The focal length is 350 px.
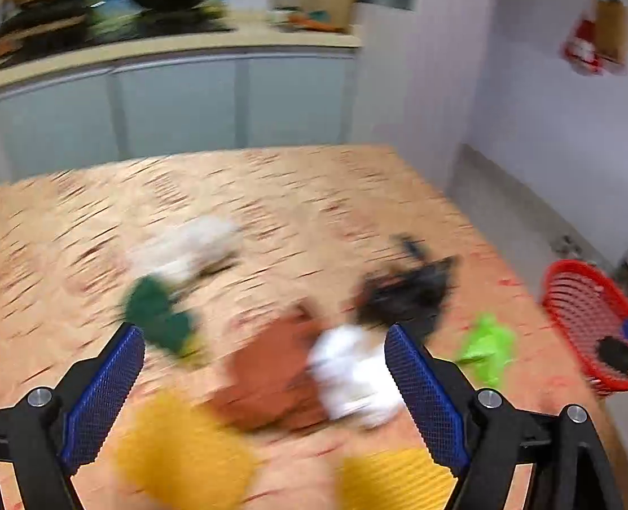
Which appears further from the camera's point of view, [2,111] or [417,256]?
[2,111]

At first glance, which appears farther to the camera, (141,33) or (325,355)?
(141,33)

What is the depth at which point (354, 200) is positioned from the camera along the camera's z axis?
411mm

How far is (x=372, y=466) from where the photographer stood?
0.176m

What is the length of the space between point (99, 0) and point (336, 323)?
1.449 meters

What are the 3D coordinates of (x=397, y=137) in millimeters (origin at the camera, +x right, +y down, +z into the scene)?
(255, -340, 972)

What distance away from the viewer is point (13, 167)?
0.697 metres

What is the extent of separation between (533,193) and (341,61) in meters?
1.607

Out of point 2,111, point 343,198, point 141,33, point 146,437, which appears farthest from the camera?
point 141,33

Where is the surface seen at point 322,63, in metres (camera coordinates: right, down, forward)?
(0.044, -0.596, 0.975)

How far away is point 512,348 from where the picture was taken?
274 mm

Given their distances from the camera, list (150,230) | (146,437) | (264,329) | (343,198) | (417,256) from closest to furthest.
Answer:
(146,437) → (264,329) → (417,256) → (150,230) → (343,198)

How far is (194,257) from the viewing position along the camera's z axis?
26.8 cm

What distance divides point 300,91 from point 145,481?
1.074 metres

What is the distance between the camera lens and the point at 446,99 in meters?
0.941

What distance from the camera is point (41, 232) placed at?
29.3 cm

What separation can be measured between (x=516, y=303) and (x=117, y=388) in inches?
14.03

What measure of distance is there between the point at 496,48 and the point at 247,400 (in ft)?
8.083

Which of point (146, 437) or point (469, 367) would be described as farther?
point (469, 367)

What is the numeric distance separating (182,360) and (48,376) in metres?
0.107

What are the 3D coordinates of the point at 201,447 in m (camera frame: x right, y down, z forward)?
(-0.058, 0.107, 0.162)

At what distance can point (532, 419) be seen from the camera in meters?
0.071

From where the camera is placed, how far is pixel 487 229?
1.646 m
